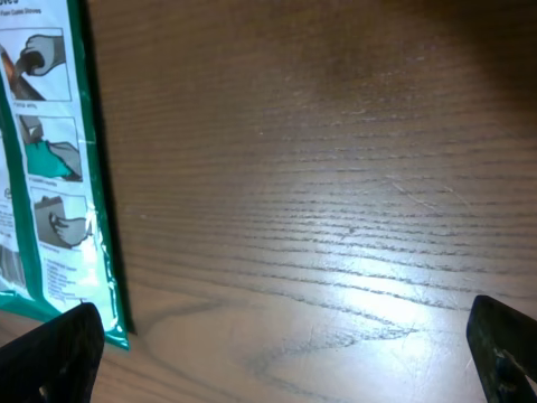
TCP line-up move for the package at (26,111): Left 15.4 cm, up 2.9 cm.
estimated depth of the package at (26,111): 21.9 cm.
